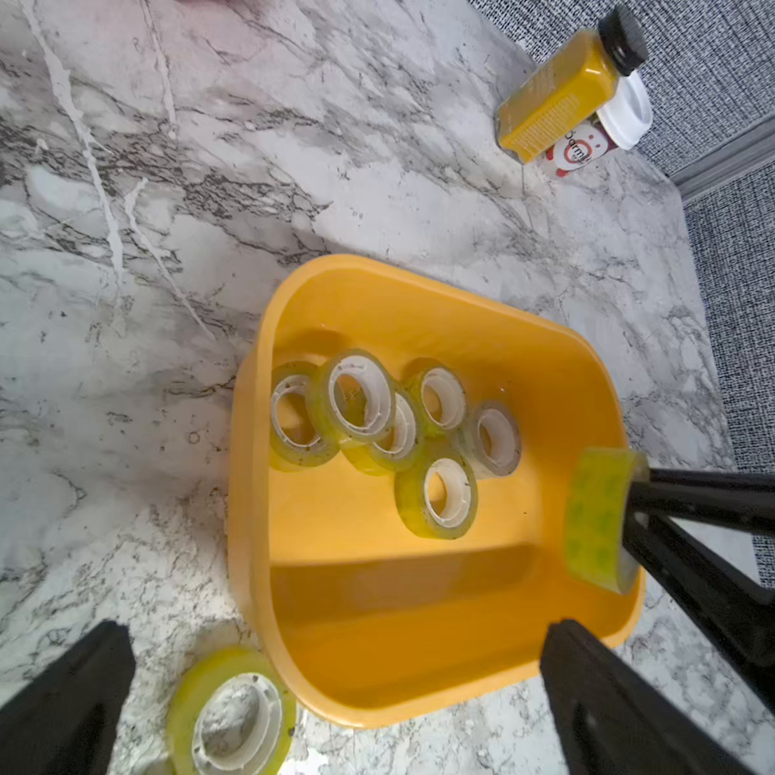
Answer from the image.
How far should you strafe to line up with the roll at 300,453?

left: 12 millimeters

After a 50 millimeters push forward along its pointing axis, is the end effector still shy of the roll at 300,453? Write 1 for yes and 0 for no.

1

